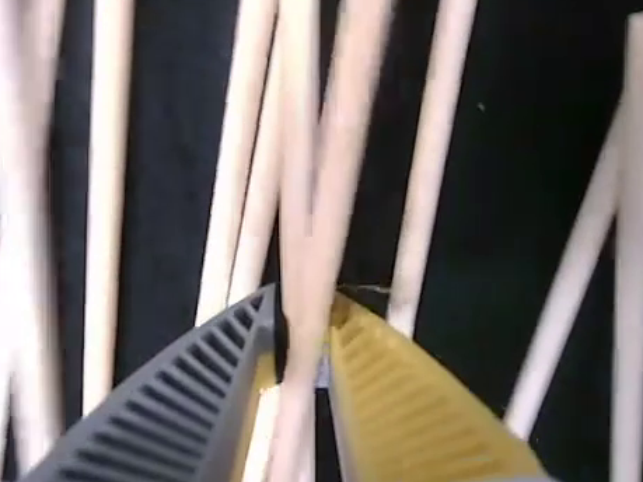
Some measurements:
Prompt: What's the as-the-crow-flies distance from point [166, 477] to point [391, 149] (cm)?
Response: 6.4

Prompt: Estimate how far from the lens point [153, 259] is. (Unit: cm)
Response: 12.6

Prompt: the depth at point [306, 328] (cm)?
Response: 12.0

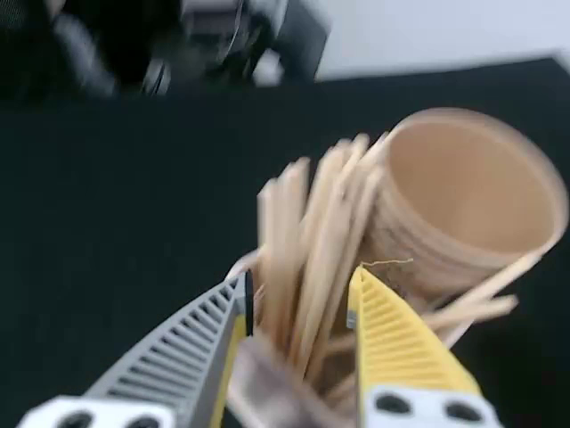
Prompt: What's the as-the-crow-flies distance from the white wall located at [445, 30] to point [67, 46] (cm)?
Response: 66.4

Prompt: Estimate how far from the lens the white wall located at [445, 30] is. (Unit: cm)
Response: 73.8

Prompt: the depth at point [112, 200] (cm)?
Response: 34.6

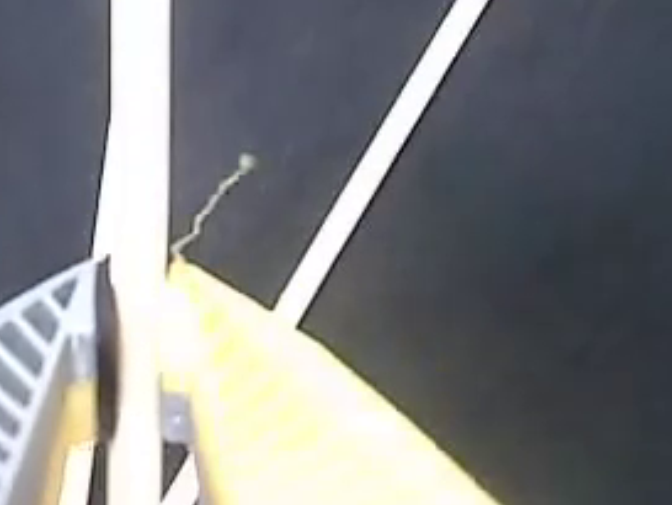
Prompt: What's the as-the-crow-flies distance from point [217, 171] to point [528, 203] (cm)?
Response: 6.5

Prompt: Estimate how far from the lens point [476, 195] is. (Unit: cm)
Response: 24.2

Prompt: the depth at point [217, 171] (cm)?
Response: 23.4

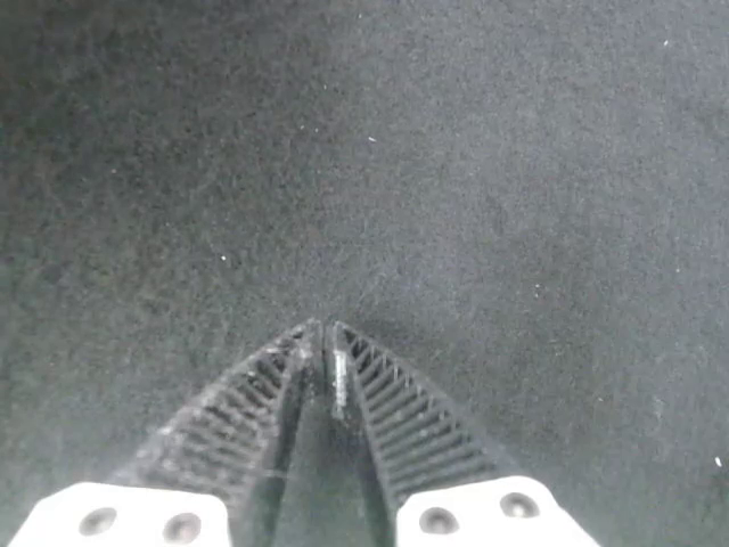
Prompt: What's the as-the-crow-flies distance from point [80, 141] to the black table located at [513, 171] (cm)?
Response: 12.2

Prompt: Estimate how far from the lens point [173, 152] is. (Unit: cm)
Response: 13.9

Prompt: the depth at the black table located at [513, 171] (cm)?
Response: 15.9

